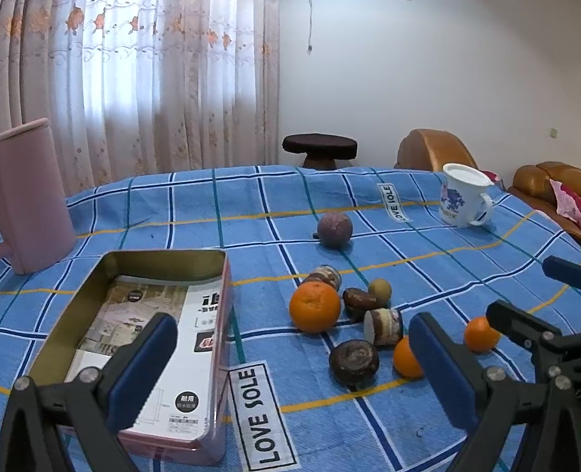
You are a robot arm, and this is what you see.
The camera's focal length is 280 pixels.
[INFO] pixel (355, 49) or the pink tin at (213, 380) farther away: pixel (355, 49)
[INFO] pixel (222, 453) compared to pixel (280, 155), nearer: pixel (222, 453)
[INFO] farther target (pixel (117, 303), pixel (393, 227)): pixel (393, 227)
